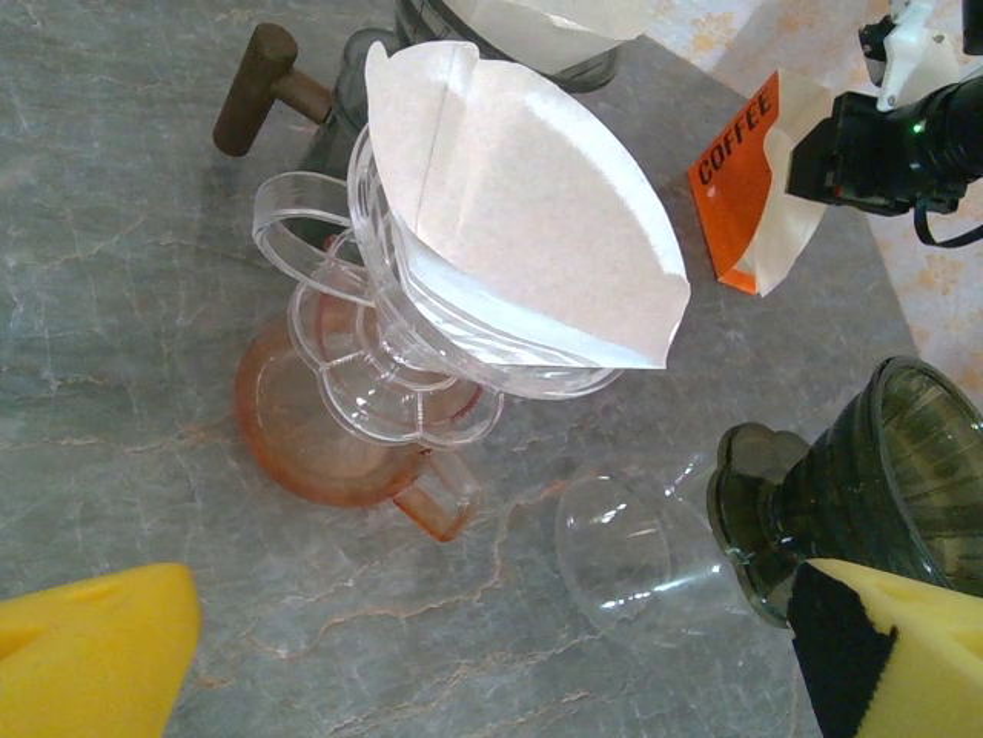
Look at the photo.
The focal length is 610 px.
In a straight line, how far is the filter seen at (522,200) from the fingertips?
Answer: 11.5 cm
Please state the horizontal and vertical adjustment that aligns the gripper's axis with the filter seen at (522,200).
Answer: 0.8 cm right / 4.1 cm up
